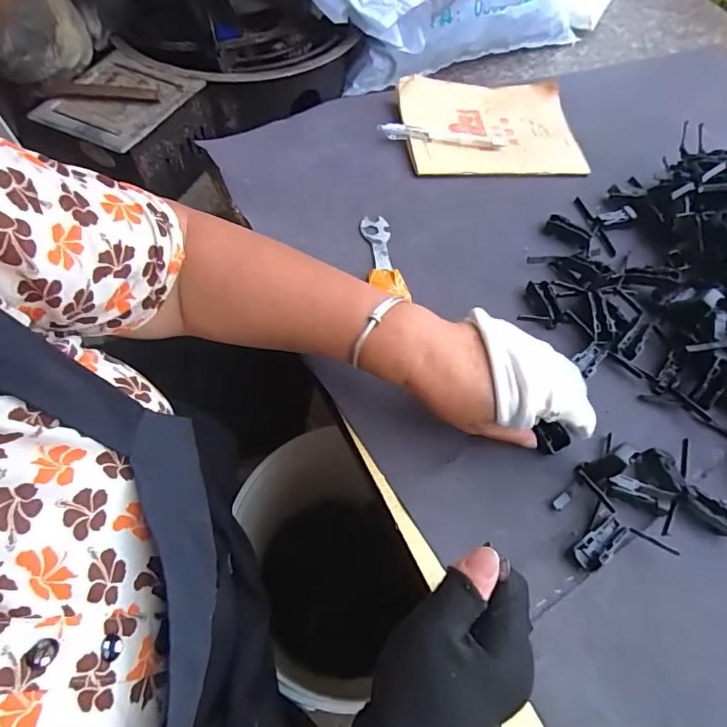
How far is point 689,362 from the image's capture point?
1.404 feet

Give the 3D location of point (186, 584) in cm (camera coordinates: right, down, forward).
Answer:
(-9.8, 12.2, 27.0)

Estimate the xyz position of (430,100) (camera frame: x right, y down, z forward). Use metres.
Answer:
(0.081, -0.318, 0.591)

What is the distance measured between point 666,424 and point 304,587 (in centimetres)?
51.4

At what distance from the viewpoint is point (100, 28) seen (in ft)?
1.905

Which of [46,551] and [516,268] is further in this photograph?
[516,268]

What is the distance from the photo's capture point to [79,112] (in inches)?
20.67

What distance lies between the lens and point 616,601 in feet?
1.096

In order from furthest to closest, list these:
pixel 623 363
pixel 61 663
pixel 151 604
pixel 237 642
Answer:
1. pixel 623 363
2. pixel 237 642
3. pixel 151 604
4. pixel 61 663

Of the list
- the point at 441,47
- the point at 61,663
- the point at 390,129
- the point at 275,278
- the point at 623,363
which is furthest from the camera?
the point at 441,47

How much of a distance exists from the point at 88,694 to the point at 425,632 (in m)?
0.164

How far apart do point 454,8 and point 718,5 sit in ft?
2.236

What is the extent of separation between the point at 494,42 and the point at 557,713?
0.861m

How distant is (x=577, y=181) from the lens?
0.567m

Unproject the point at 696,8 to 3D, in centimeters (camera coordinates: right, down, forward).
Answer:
(64.9, -69.2, 95.4)

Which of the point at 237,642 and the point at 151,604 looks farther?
the point at 237,642

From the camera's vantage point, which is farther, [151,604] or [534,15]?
[534,15]

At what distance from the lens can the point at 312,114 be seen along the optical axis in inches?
22.30

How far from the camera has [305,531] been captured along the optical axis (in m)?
0.741

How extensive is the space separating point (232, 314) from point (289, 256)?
5.7 cm

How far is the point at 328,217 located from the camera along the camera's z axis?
49.1 centimetres

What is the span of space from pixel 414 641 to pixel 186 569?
0.433 feet

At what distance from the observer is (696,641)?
0.325m
